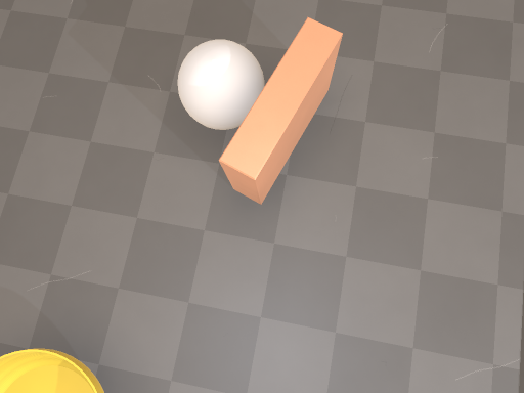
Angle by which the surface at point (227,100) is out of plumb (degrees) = 41
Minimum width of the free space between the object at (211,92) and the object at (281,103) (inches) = 0.4
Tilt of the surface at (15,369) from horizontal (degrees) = 42
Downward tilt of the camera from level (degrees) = 77
